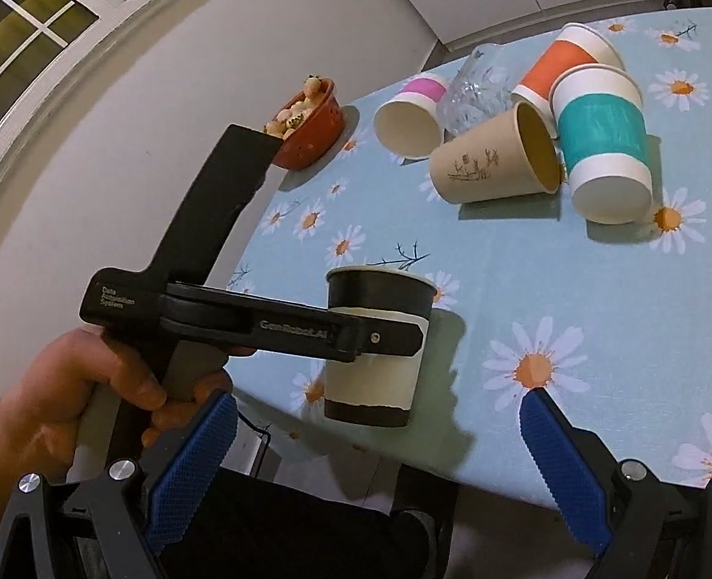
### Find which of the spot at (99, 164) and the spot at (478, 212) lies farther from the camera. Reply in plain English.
The spot at (99, 164) is deeper.

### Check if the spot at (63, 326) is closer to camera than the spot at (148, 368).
no

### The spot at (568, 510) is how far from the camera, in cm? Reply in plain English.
That's 6.9cm.

